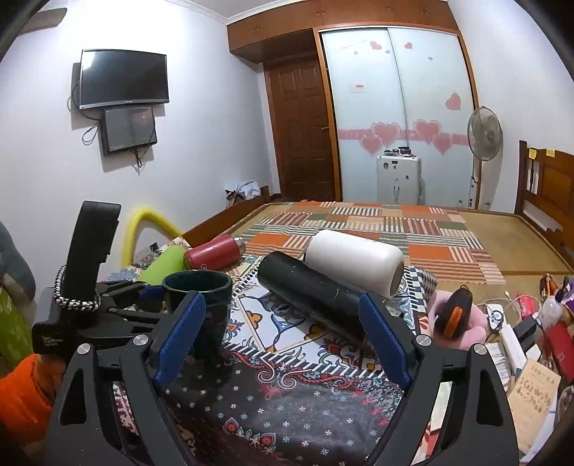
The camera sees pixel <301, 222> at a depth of 1.2 metres.
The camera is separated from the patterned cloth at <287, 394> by 0.2 metres.
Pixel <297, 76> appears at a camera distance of 2.3 metres.
